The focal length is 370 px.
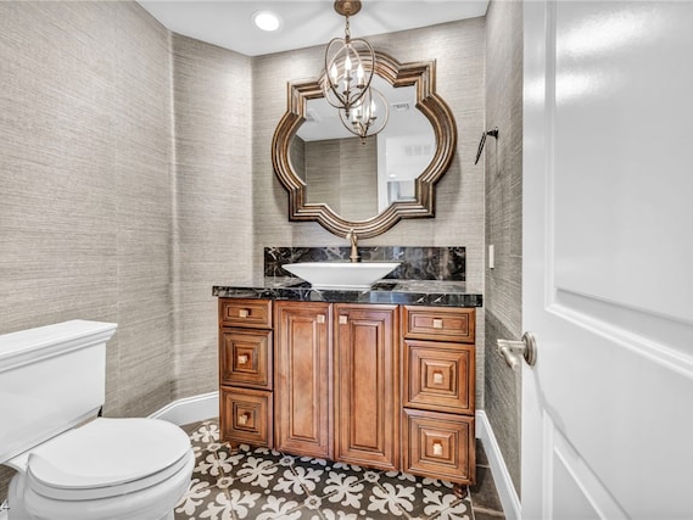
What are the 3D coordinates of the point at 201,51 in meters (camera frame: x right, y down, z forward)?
(-0.92, -1.31, 2.28)

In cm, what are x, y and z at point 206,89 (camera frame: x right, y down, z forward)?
(-89, -108, 230)

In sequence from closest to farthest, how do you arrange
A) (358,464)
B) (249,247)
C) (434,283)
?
(358,464) < (434,283) < (249,247)

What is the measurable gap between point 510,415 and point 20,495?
1.78 meters

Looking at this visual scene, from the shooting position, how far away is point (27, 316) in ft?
4.67

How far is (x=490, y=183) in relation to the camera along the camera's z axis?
6.47 feet

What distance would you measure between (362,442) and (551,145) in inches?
60.9

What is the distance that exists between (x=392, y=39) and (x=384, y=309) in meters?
1.65

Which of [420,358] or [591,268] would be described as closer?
[591,268]

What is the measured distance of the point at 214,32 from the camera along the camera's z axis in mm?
2190

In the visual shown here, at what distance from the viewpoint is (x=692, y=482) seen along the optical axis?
0.33m

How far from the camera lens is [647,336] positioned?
0.40 meters

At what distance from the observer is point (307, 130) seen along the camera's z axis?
2381 mm

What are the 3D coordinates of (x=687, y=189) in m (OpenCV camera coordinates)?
(0.31, -0.06, 0.35)

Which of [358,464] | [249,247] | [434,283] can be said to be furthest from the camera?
[249,247]

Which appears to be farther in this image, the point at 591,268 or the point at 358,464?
the point at 358,464

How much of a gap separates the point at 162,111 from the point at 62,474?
1919mm

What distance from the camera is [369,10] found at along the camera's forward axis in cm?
202

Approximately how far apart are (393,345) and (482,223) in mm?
955

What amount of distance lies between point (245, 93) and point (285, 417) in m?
2.02

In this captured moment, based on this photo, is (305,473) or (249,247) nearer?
(305,473)

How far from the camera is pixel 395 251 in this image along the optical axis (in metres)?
2.26

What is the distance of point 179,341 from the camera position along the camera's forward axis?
2.28 metres
